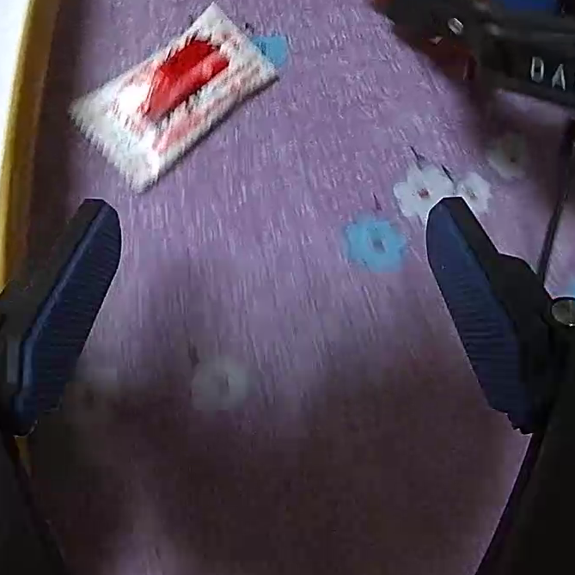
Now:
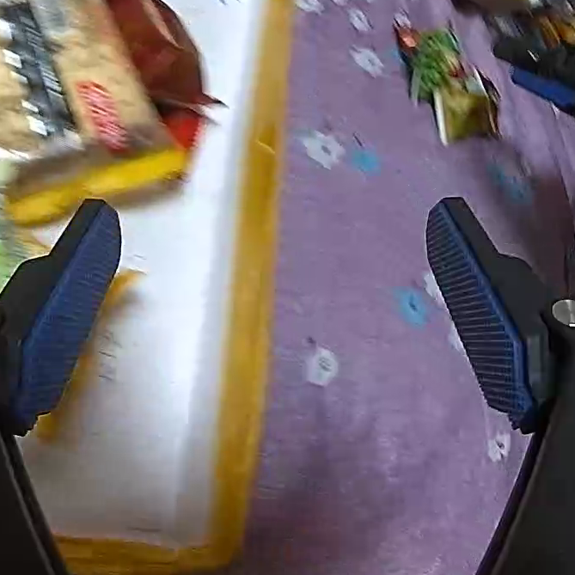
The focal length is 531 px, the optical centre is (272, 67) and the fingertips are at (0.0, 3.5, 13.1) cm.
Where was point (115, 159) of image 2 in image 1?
out of view
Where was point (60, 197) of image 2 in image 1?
out of view
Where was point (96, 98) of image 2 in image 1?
out of view
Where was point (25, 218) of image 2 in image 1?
out of view
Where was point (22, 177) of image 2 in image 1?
out of view
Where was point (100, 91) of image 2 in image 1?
out of view
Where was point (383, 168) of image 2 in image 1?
[295, 53]
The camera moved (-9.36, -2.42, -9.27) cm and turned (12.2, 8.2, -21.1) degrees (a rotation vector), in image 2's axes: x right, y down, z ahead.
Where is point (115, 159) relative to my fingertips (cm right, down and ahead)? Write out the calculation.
In image 1: out of view, so can't triangulate
Depth by eye: about 18.2 cm
Right of the camera: about -5.6 cm
Down from the camera: about 3.3 cm
Offset = (right, down, depth) - fingertips = (-5.6, 3.3, 18.2) - (0.0, 3.5, 13.1) = (-5.6, -0.2, 5.1) cm
Would the fingertips close on that exact spot? no
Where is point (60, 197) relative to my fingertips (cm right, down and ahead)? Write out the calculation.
In image 1: out of view, so can't triangulate
Depth by eye: about 17.0 cm
Right of the camera: about -7.4 cm
Down from the camera: about 4.5 cm
Offset = (right, down, depth) - fingertips = (-7.4, 4.5, 17.0) - (0.0, 3.5, 13.1) = (-7.4, 1.0, 3.9) cm
Would the fingertips close on that exact spot? no
